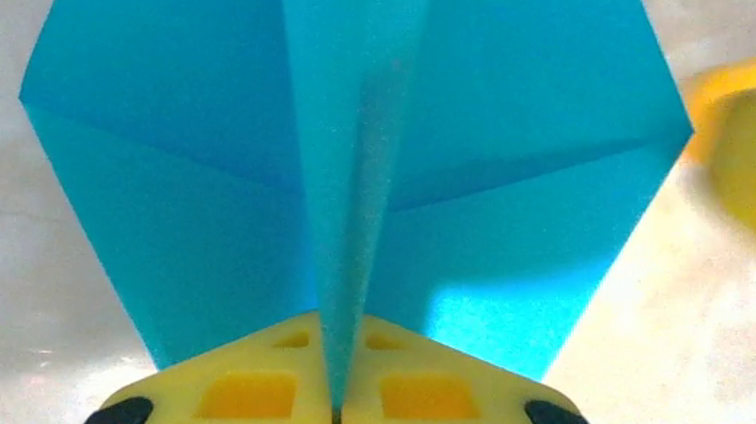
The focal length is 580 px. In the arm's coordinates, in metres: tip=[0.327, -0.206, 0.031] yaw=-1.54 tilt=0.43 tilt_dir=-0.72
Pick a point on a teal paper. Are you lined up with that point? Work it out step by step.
Teal paper: at (316, 3)
Spot straight below the gripper: (311, 296)
Offset right in the picture ≈ -0.003 m
Offset up in the picture ≈ 0.054 m
Picture right, in the arm's axes = (cos(yaw), sin(yaw)) = (cos(-1.54), sin(-1.54)) = (0.031, -1.000)
Picture up, in the arm's axes = (-sin(yaw), cos(yaw)) = (1.000, 0.031)
Move = offset right × picture right + offset up × picture up = -0.003 × (0.031, -1.000) + 0.054 × (1.000, 0.031) = (0.054, 0.005) m
Target = tip + move = (0.327, -0.206) + (0.054, 0.005) = (0.381, -0.201) m
Length of the move = √(0.054² + 0.005²) = 0.054 m
Lined up (within 0.02 m)? 0.054 ≥ 0.02, so no
